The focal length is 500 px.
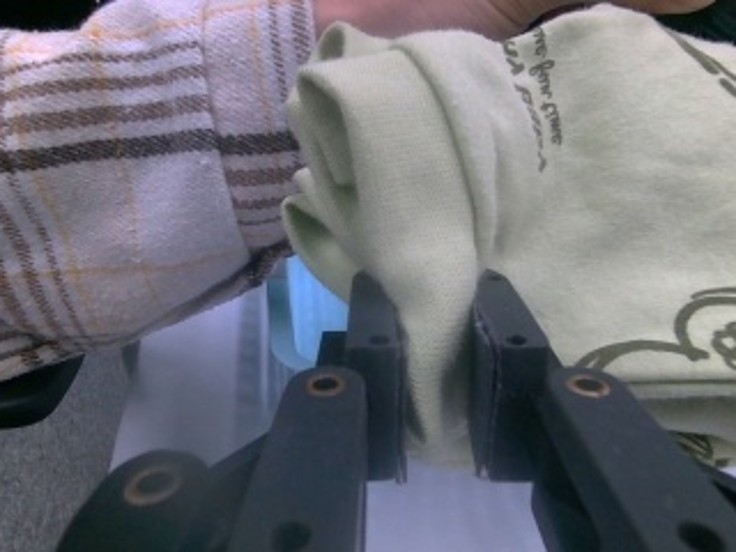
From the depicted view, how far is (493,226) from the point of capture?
103 millimetres

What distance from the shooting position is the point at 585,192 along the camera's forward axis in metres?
0.129

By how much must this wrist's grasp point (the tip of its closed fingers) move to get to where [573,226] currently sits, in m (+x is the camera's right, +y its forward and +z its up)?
(0.041, 0.013, 0.019)

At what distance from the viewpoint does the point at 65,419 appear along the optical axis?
3.476ft

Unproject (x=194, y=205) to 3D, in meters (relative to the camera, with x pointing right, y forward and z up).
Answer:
(-0.067, 0.194, 0.027)

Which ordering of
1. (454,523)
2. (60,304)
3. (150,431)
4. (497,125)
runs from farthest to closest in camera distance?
(150,431) → (454,523) → (60,304) → (497,125)

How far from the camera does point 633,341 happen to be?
0.341 feet

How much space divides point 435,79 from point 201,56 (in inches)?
4.76

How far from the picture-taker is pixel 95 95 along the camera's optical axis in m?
0.181

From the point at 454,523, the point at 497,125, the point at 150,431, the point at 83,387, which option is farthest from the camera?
the point at 83,387

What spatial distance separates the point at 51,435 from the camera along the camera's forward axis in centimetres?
102.8

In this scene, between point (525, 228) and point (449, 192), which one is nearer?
point (449, 192)

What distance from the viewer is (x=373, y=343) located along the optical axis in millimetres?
81

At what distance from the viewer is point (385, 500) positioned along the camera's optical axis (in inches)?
10.31

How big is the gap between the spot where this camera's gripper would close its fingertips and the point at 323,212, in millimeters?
30

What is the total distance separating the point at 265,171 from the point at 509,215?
4.25 inches

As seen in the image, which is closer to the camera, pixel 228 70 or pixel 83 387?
pixel 228 70

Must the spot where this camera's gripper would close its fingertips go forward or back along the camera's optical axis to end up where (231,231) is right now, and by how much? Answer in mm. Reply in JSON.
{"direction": "forward", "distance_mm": 89}

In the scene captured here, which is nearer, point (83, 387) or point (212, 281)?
point (212, 281)

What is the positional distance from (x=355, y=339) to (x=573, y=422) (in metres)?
0.034

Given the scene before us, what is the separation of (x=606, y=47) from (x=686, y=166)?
0.135ft

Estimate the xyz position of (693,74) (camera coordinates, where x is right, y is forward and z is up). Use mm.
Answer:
(93, 140, 58)

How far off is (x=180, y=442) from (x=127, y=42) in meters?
0.204

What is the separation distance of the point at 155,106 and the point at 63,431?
3.560ft

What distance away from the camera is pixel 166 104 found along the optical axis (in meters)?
0.183

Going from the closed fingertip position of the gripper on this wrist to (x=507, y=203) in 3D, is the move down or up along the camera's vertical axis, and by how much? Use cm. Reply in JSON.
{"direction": "up", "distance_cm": 2.3}

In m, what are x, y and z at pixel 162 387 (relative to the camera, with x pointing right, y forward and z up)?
(-0.126, 0.309, -0.068)
